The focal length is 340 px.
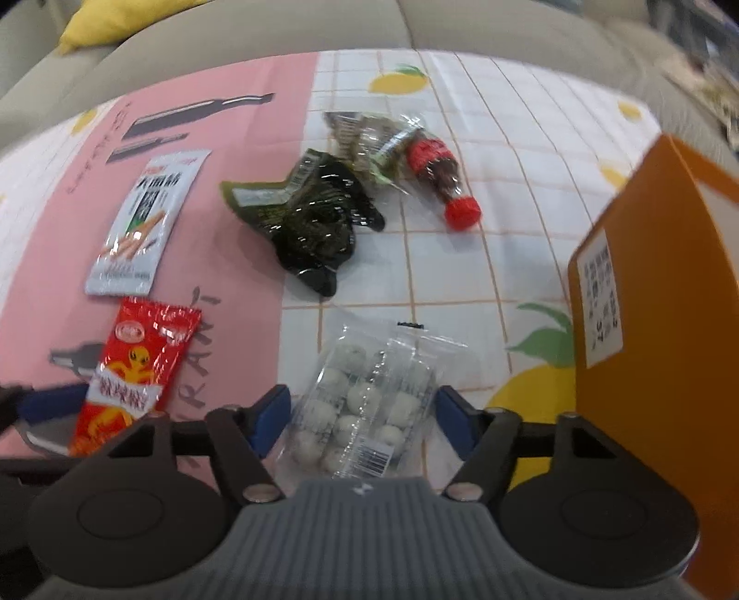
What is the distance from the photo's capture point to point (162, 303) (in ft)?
0.583

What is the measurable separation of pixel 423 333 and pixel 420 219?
0.249 feet

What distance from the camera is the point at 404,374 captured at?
14.0 centimetres

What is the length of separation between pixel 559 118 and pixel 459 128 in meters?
0.130

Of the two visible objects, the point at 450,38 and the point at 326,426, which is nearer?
the point at 326,426

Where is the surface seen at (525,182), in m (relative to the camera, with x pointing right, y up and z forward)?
(0.121, 0.097, 0.227)

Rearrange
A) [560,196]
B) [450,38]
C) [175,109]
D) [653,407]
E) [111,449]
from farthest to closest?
[450,38]
[175,109]
[560,196]
[653,407]
[111,449]

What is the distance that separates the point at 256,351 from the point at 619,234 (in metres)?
0.195

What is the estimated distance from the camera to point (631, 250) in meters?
0.123

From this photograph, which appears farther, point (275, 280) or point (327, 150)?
point (327, 150)

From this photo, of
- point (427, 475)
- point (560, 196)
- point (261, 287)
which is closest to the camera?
point (427, 475)

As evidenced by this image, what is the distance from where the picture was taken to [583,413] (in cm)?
14.8

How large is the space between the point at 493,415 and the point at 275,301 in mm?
132

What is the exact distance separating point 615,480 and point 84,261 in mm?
317

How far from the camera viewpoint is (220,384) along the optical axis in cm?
16.6

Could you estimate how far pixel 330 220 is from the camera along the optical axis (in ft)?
0.588

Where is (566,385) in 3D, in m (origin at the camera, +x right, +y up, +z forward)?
(0.110, -0.040, 0.163)

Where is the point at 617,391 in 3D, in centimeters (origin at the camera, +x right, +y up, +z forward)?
(11.4, -3.6, 12.3)

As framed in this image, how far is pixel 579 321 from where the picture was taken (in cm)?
17.1

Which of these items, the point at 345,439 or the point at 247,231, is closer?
the point at 345,439

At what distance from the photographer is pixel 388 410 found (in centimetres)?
13.4

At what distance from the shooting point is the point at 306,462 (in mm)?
129
